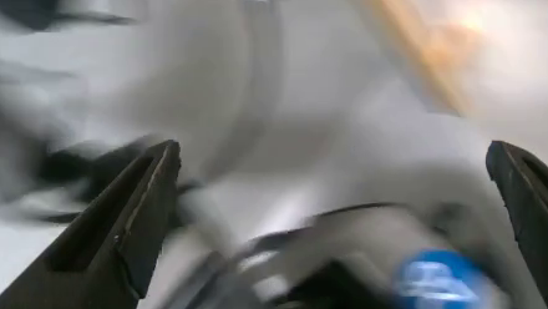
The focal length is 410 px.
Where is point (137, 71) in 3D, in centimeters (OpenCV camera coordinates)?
(-21.7, -13.3, 67.4)

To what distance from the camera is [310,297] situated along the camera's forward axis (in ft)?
1.956

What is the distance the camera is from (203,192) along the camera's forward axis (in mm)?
878

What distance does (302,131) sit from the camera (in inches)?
36.29

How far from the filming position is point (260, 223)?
101.9cm

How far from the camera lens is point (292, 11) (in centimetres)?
72.8

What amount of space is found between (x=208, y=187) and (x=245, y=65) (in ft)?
0.926

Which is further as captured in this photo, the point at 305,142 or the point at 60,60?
the point at 305,142

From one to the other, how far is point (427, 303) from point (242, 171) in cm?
51.0

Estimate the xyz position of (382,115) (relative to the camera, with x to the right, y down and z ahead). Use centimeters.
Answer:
(24.7, -8.8, 90.2)

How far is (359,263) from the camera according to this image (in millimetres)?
565

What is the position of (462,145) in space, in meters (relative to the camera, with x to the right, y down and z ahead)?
(0.370, -0.018, 0.769)

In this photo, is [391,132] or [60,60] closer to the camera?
[60,60]

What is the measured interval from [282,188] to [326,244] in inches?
15.49

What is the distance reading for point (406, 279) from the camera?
0.514 metres

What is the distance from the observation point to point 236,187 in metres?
0.923

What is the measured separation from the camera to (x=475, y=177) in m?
0.738

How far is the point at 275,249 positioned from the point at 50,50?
45.5 centimetres

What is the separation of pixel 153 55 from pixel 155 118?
0.390ft

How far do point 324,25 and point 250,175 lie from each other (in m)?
0.359

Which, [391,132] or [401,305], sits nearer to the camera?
[401,305]
